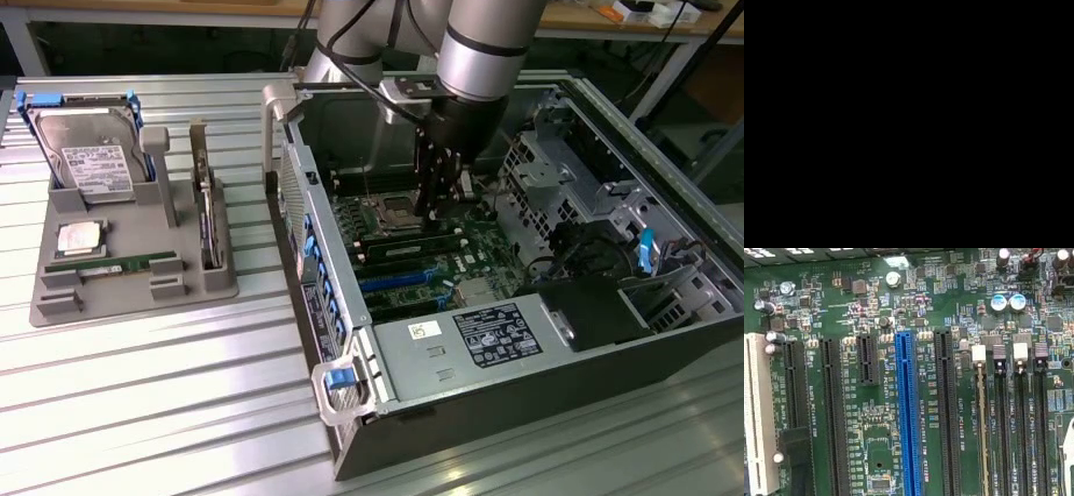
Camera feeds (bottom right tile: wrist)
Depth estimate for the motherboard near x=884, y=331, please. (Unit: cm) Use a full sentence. The motherboard near x=884, y=331 has a depth from the camera of 23.5 centimeters.
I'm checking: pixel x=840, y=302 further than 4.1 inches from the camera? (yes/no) Yes
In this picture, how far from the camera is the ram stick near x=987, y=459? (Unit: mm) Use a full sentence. The ram stick near x=987, y=459 is at a depth of 221 millimeters.
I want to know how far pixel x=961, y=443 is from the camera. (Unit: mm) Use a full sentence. From where the picture was taken, pixel x=961, y=443 is about 226 millimeters away.
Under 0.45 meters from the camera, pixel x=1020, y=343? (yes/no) Yes
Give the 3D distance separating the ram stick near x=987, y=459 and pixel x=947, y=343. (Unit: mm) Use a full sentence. Pixel x=947, y=343 lies at a distance from the ram stick near x=987, y=459 of about 65 millimeters.
